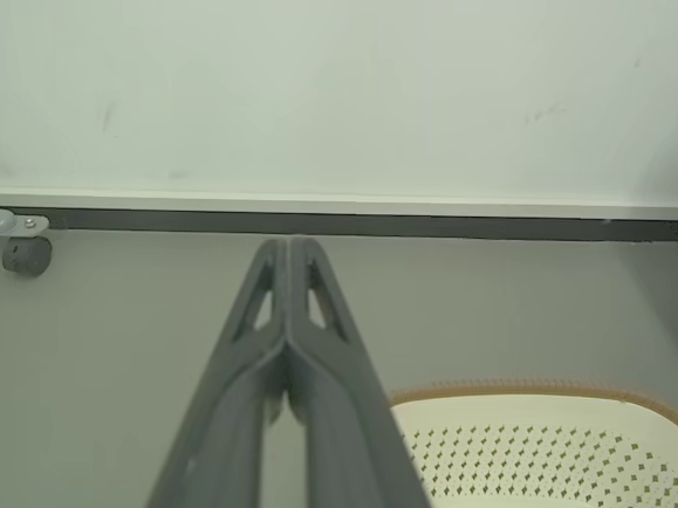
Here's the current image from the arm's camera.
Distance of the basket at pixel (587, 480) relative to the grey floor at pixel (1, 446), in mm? 591 mm
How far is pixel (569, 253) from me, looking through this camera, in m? 0.874 m
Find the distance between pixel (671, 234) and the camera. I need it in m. 0.896 m
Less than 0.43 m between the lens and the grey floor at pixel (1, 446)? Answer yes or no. No
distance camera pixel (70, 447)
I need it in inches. 22.5 in
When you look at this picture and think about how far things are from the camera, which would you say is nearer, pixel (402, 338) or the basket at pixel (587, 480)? The basket at pixel (587, 480)
